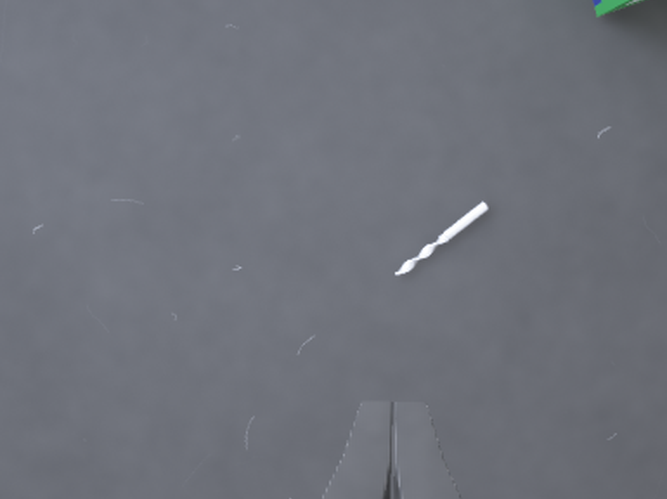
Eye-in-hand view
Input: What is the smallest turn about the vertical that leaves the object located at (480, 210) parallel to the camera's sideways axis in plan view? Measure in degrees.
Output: 40
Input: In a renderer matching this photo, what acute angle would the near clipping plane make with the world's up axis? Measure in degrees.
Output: 76
